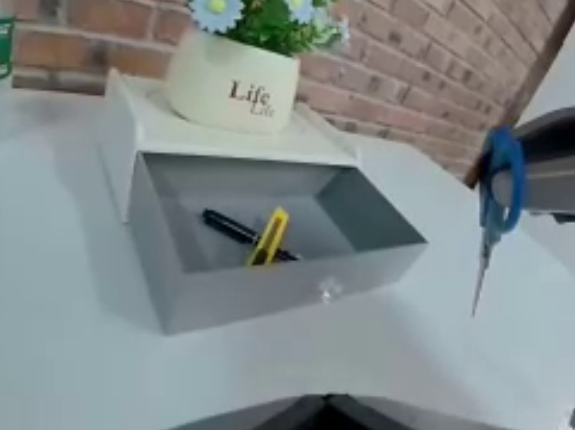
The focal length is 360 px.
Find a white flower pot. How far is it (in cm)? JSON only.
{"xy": [223, 84], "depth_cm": 29.0}
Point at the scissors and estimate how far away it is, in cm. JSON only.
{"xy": [504, 151], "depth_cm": 18.7}
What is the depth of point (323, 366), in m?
0.239
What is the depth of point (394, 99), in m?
0.844
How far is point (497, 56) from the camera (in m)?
0.993
